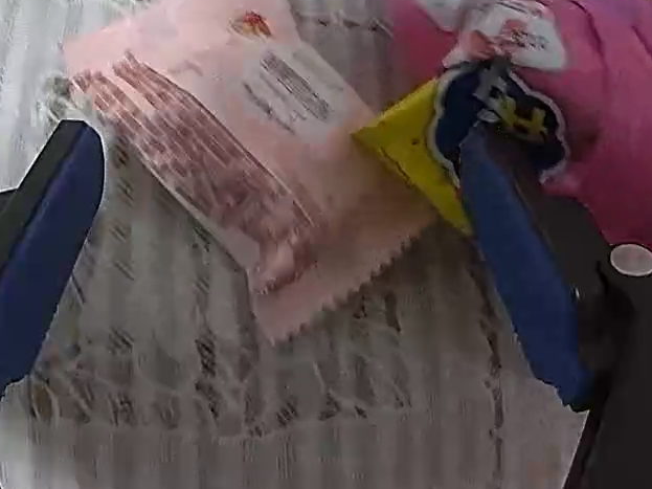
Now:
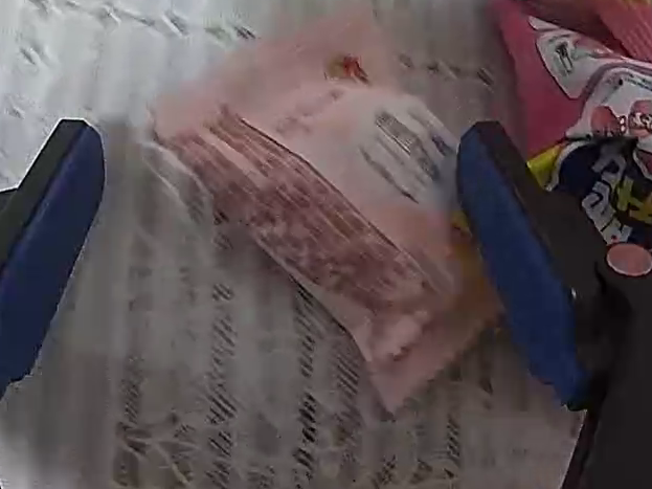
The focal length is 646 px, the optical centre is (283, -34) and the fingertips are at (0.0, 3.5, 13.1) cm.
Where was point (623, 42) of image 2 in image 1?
out of view
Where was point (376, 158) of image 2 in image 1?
[259, 94]
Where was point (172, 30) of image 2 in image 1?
out of view
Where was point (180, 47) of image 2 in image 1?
[79, 10]
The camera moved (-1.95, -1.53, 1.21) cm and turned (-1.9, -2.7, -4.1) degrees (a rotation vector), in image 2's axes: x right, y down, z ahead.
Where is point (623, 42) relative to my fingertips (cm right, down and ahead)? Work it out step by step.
In image 1: out of view, so can't triangulate
Depth ≈ 14.7 cm
Right of the camera ≈ 8.6 cm
Down from the camera ≈ 1.9 cm
From the fingertips = (right, down, depth) - fingertips = (8.6, 1.9, 14.7) - (0.0, 3.5, 13.1) = (8.6, -1.6, 1.6) cm
Would the fingertips close on that exact spot? no
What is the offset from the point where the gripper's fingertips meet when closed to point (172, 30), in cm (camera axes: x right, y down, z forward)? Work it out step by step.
In image 1: out of view, so can't triangulate
Depth ≈ 14.2 cm
Right of the camera = (x - centre x) * depth / focal length = (172 - 283) * 14.2 / 646 = -2.4 cm
Down from the camera = (y - centre y) * depth / focal length = (30 - (-34)) * 14.2 / 646 = 1.4 cm
From the fingertips = (right, down, depth) - fingertips = (-2.4, 1.4, 14.2) - (0.0, 3.5, 13.1) = (-2.4, -2.1, 1.1) cm
Would the fingertips close on that exact spot? no
